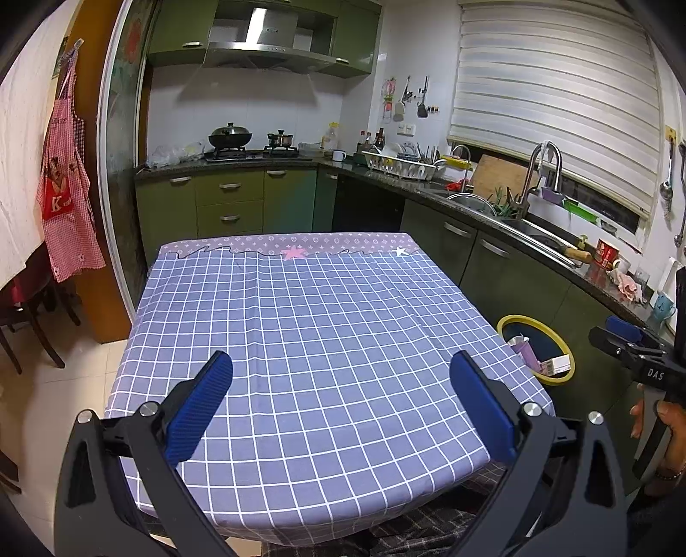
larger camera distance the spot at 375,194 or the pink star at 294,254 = The spot at 375,194
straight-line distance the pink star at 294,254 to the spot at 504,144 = 143.5 cm
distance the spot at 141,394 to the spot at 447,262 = 107.5 cm
